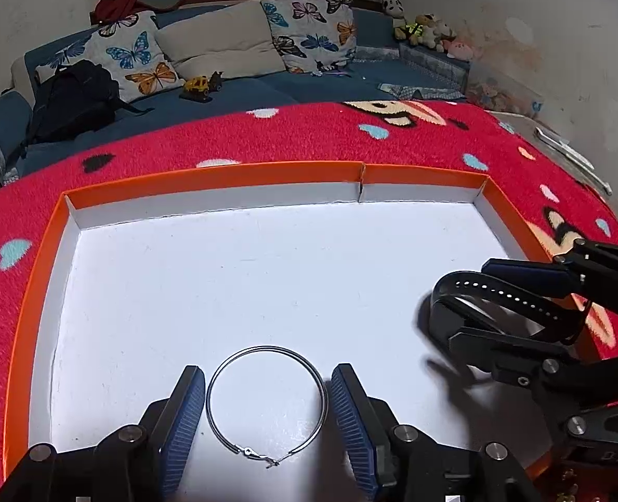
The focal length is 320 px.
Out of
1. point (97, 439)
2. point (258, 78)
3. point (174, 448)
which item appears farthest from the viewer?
point (258, 78)

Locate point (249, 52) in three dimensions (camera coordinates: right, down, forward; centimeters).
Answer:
(-25.8, -100.9, 136.8)

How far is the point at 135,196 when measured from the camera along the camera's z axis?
0.163 metres

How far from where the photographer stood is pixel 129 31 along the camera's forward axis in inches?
40.38

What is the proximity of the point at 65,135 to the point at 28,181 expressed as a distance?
946 mm

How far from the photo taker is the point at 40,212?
180 millimetres

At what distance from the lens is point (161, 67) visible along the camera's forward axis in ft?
3.853

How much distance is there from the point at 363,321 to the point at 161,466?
0.378 feet

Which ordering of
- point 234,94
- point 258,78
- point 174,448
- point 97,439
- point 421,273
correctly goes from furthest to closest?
1. point 258,78
2. point 234,94
3. point 421,273
4. point 97,439
5. point 174,448

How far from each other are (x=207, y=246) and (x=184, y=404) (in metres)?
0.098

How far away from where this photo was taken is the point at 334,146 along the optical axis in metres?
0.271

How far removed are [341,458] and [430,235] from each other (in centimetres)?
15.1

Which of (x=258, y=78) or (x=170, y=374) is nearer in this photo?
(x=170, y=374)

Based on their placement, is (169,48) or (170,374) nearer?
(170,374)

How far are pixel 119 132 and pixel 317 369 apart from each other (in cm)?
110.2

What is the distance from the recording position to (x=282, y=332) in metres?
0.142

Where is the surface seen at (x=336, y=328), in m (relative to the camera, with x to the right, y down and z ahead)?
(0.013, 0.036, 0.148)

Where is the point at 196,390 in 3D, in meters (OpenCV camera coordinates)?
(-0.040, 0.050, 0.102)

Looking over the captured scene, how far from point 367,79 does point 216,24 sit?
2.677 feet

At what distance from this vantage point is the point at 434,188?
0.731 ft

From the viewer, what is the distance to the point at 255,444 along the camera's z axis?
10.7 cm

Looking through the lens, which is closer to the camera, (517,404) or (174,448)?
(174,448)

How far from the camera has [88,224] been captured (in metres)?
0.160
